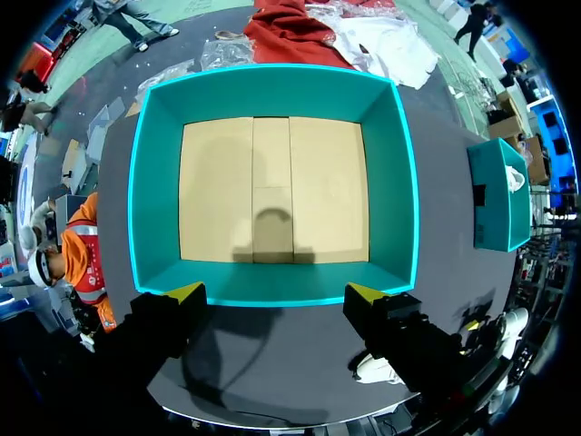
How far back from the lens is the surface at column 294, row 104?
roughly 28.4 cm
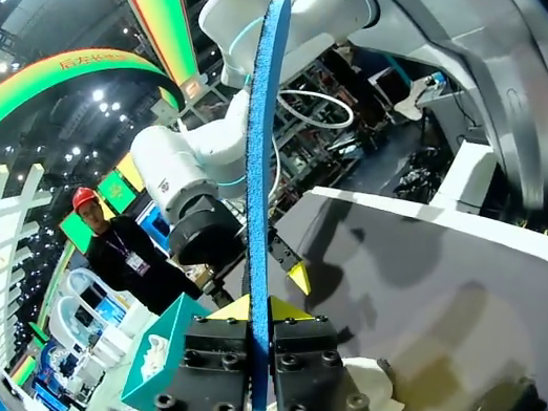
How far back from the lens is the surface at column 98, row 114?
roughly 414.1 cm
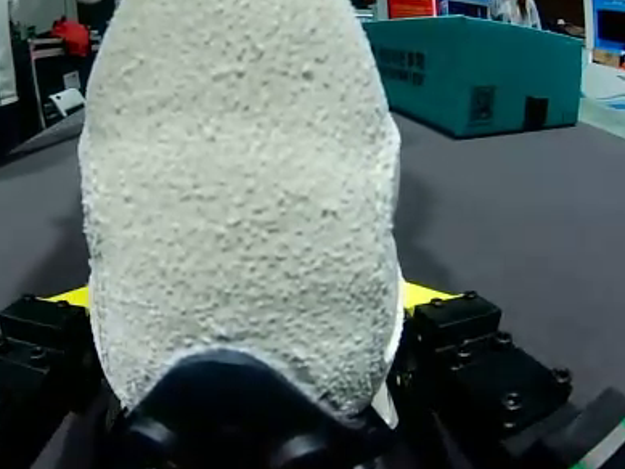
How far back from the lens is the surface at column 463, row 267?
roughly 17.2 cm
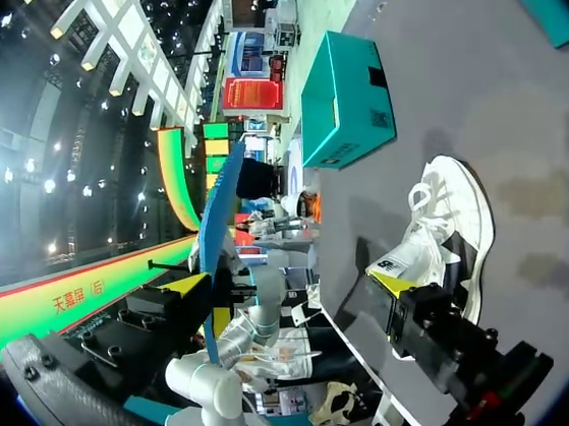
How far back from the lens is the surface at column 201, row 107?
roughly 747.8 cm
